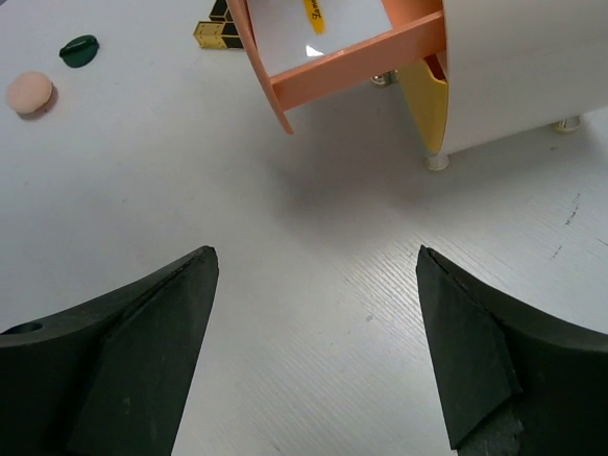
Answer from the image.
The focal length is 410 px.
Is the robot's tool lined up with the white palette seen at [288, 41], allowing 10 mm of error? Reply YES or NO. NO
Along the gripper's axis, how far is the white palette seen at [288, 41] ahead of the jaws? ~137 mm
